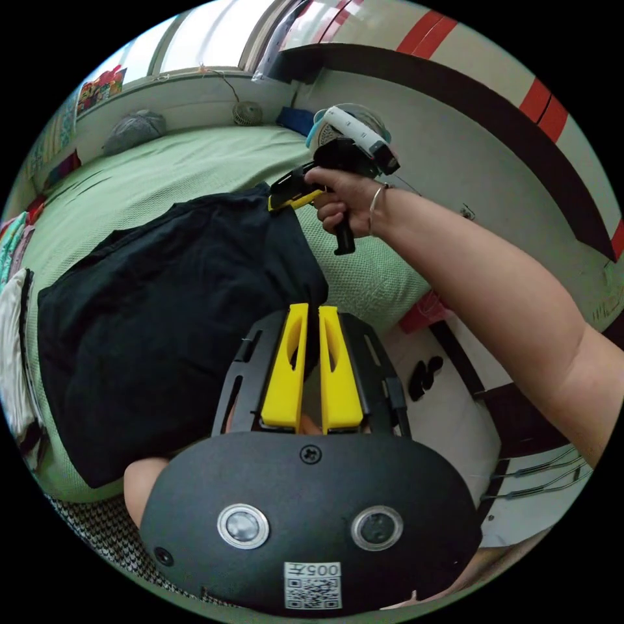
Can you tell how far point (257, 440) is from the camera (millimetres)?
approximately 50 mm
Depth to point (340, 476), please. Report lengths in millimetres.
approximately 42 mm
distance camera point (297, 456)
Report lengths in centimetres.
approximately 5 cm
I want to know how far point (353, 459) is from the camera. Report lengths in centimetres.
approximately 5 cm
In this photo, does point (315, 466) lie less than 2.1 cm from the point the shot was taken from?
no
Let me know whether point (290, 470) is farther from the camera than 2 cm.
yes
